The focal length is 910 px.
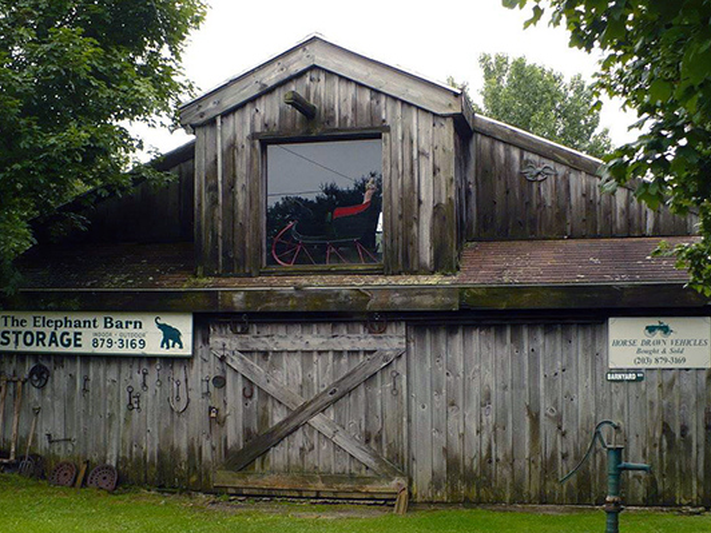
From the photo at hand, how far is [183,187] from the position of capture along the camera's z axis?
14.3 m

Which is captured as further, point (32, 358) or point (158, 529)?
point (32, 358)

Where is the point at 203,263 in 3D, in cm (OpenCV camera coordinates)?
(-207, -4, 1242)

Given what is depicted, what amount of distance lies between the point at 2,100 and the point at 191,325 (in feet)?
12.3

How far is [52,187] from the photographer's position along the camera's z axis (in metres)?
13.4

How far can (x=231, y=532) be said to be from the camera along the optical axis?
1009 centimetres

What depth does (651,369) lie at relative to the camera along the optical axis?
36.0ft

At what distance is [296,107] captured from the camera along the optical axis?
1170 centimetres

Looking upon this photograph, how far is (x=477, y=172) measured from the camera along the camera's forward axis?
13345mm

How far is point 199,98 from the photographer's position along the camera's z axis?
12.3m

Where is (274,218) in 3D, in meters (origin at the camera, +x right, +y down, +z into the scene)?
(-1.09, -0.65, 12.28)

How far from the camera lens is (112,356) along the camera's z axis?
40.7 ft

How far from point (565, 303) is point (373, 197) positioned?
113 inches

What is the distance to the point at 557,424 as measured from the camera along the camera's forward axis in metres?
11.2

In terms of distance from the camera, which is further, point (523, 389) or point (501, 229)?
point (501, 229)

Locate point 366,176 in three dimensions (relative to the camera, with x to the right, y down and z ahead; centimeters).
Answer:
(15, -118, 1205)

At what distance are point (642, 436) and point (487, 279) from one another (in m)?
2.62

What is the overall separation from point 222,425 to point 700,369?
19.8 feet

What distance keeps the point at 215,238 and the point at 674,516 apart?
265 inches

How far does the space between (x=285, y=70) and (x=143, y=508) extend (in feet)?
19.5
